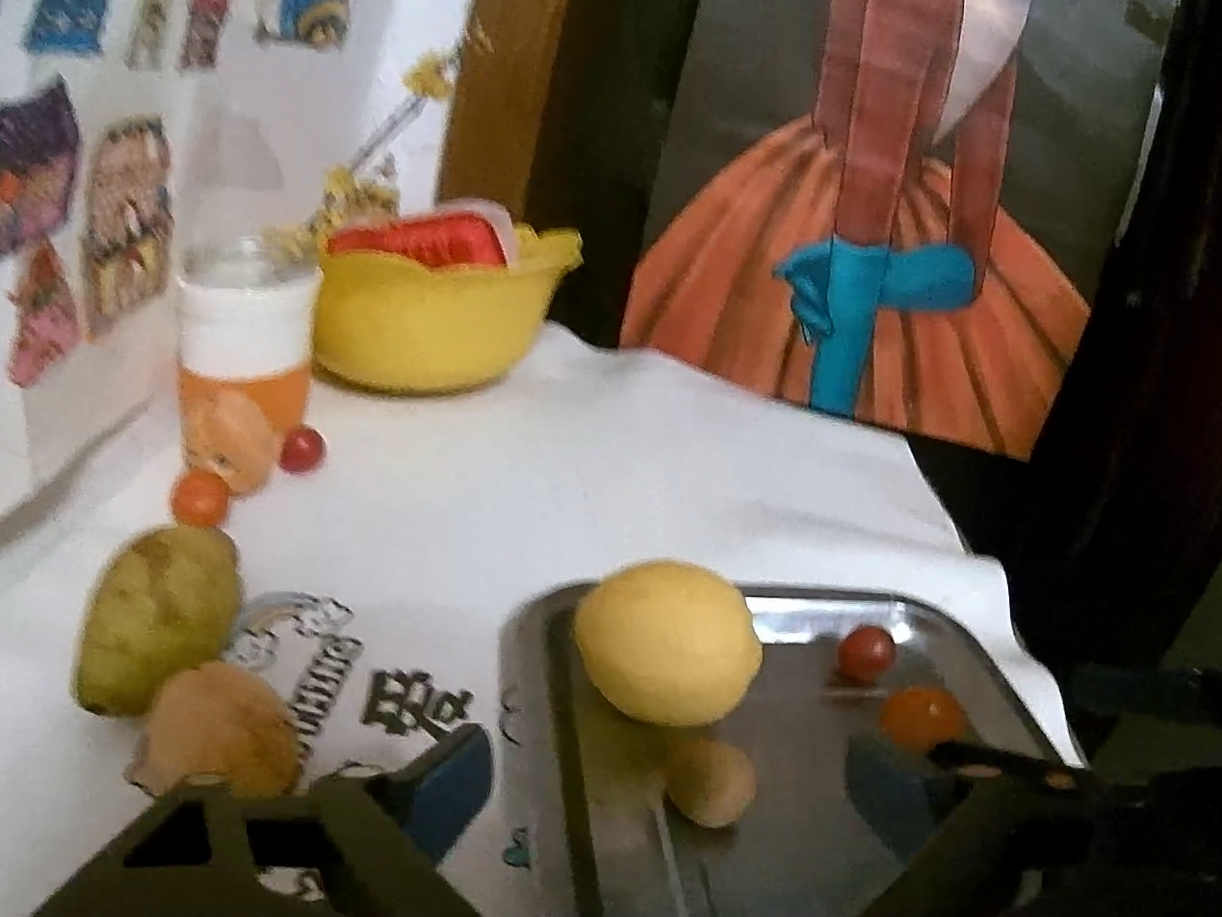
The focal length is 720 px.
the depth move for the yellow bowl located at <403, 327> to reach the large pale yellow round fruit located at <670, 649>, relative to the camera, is closer
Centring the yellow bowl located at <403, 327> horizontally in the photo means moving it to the right.
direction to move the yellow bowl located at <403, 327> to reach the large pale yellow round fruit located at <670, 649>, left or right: right
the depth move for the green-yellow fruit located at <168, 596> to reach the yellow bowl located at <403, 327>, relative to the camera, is farther
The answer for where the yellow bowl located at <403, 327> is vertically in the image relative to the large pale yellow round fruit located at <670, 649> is up.
